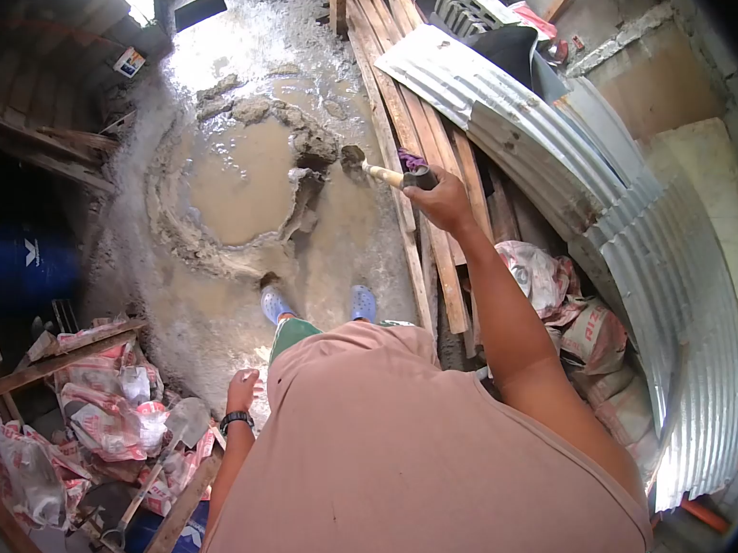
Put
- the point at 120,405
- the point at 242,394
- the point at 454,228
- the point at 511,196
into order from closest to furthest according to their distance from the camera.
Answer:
the point at 454,228
the point at 242,394
the point at 120,405
the point at 511,196

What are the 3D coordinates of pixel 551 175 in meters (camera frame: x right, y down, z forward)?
(0.767, -0.424, 1.008)

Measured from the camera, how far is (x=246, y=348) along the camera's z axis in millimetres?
1403

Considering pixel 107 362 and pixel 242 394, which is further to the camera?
pixel 107 362

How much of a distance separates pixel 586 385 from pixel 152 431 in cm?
248.5

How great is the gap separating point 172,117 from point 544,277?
7.582ft

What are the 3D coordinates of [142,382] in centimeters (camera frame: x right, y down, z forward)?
(-116.5, 54.6, 112.1)

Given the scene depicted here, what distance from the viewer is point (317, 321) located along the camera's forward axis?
1.434 meters

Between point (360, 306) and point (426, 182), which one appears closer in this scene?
point (426, 182)

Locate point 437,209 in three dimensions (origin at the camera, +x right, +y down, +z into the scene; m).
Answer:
(0.107, -0.103, 0.439)

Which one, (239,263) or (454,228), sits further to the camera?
(239,263)

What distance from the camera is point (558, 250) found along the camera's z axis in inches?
58.73

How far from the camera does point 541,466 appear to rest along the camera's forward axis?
16.8cm

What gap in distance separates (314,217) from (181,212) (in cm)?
69.8

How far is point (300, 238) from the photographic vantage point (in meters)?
1.410

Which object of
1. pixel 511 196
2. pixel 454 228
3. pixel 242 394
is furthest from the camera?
pixel 511 196

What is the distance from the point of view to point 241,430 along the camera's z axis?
18.53 inches

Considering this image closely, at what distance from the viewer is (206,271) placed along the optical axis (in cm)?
137.0

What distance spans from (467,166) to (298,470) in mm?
1490

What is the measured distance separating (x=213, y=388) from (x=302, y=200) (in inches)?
44.00

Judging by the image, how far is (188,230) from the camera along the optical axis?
1258 mm

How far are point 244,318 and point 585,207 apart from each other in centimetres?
167.1

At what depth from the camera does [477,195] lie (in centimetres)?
137.0
